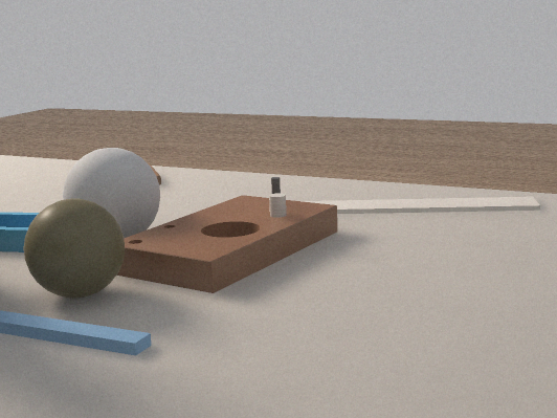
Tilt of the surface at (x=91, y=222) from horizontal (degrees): 49
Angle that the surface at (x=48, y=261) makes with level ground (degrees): 89
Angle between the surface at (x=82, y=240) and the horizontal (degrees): 66
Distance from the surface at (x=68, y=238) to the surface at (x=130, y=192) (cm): 11.0
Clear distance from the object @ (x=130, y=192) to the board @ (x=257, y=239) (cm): 1.6
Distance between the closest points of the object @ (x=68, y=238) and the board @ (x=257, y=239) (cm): 1.1
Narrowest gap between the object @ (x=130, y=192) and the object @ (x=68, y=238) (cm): 4.9
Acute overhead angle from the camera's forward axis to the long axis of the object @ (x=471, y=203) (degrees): 84
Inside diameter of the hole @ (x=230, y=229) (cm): 3.8
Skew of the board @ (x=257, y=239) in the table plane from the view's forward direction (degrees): 34
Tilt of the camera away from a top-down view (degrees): 76
